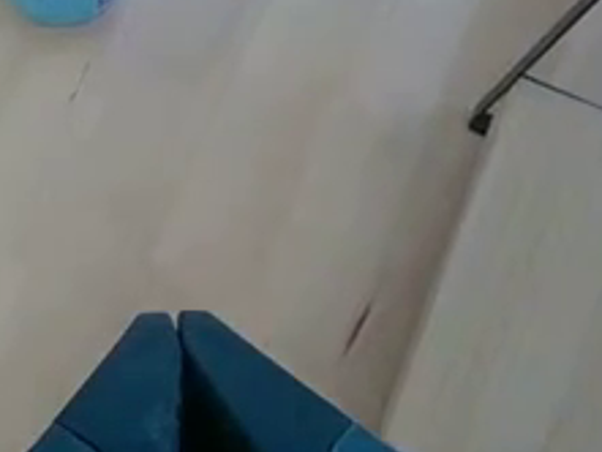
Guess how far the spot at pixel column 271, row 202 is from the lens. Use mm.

421 millimetres

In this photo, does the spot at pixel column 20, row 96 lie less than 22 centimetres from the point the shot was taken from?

nope

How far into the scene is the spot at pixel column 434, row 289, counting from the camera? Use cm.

37.8 centimetres

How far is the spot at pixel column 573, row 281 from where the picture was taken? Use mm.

388 millimetres

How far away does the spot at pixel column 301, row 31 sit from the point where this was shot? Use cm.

44.8 centimetres

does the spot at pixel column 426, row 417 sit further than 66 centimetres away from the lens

nope

